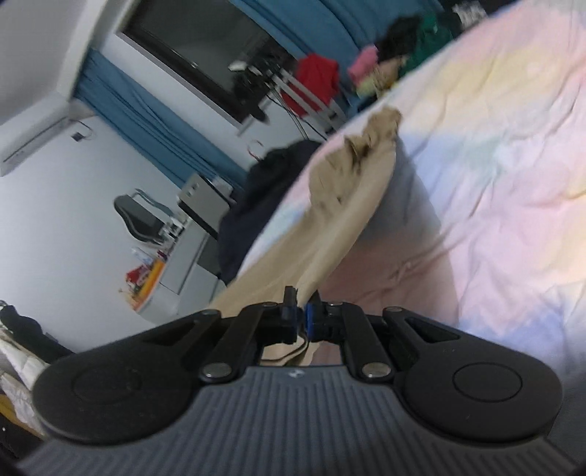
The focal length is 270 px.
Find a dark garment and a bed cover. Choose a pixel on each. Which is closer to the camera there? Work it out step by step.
Dark garment: at (256, 194), depth ≈ 82.4 cm
Bed cover: at (494, 190), depth ≈ 29.8 cm
Depths: 29.8 < 82.4
Answer: bed cover
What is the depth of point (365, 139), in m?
0.552
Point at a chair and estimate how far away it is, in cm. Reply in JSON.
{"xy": [139, 216], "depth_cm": 171.9}
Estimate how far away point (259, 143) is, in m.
2.029
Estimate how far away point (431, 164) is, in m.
0.440
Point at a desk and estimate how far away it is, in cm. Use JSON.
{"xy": [190, 238], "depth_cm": 156.4}
